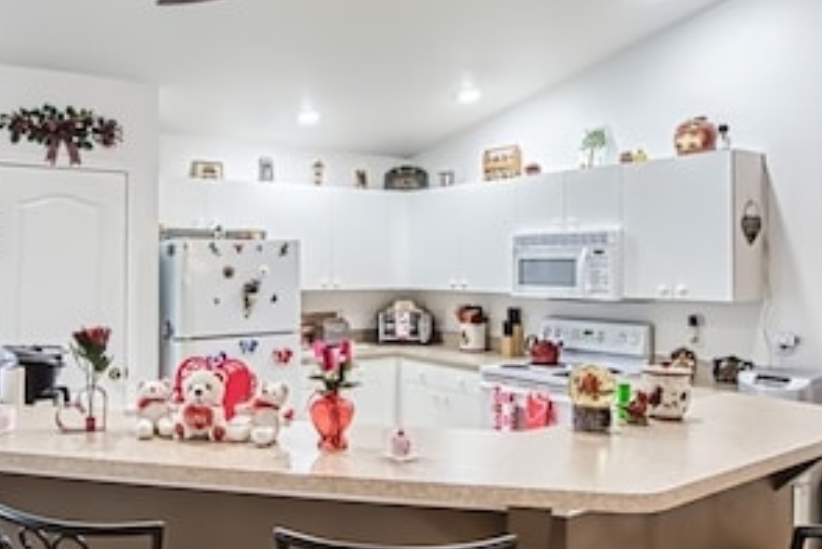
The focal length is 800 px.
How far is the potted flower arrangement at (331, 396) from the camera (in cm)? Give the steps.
Edge pixels: (331, 341), (331, 452)
Actual size ≈ 27.5 cm
Apparent size = 452 - 341 = 111 px
Depth = focal length · actual size / apparent size = 800 · 27.5 / 111 = 198.2 cm
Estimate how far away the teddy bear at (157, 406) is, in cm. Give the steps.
Edge pixels: (154, 380), (153, 438)
Actual size ≈ 16.3 cm
Apparent size = √((154 - 153)² + (438 - 380)²) = 58 px
Depth = focal length · actual size / apparent size = 800 · 16.3 / 58 = 224.8 cm
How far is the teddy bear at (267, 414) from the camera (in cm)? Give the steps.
Edge pixels: (267, 382), (266, 447)
Actual size ≈ 16.7 cm
Apparent size = √((267 - 266)² + (447 - 382)²) = 65 px
Depth = focal length · actual size / apparent size = 800 · 16.7 / 65 = 205.5 cm
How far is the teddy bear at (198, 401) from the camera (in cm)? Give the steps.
Edge pixels: (201, 368), (201, 441)
Actual size ≈ 18.6 cm
Apparent size = 441 - 368 = 73 px
Depth = focal length · actual size / apparent size = 800 · 18.6 / 73 = 203.8 cm
